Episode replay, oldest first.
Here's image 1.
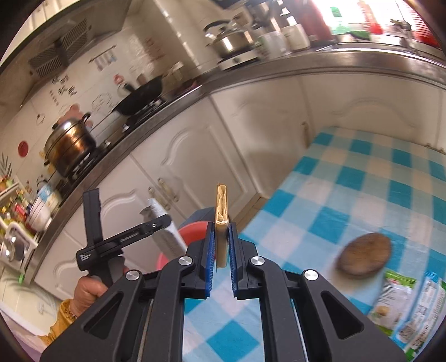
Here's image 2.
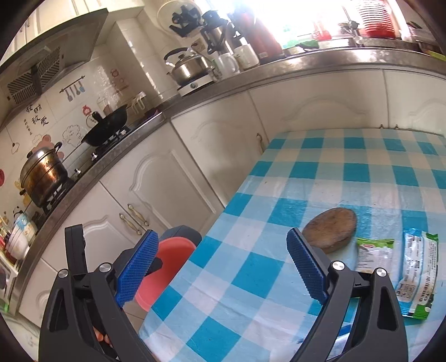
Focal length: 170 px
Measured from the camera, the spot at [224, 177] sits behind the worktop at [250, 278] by 616 millimetres.
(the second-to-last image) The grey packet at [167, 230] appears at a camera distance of 251 millimetres.
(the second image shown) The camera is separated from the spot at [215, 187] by 919 millimetres.
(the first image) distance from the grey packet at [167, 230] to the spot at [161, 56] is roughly 1204 millimetres
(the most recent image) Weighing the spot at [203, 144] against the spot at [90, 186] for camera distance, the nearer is the spot at [90, 186].
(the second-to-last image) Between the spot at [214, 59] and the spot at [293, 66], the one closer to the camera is the spot at [293, 66].
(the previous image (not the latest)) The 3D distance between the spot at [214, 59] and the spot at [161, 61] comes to 378 millimetres.
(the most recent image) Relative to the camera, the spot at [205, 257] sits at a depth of 258 millimetres.
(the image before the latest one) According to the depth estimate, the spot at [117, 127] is 872 millimetres from the camera.
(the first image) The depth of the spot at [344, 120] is 351 millimetres.
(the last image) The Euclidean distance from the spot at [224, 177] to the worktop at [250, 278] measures 637 millimetres.
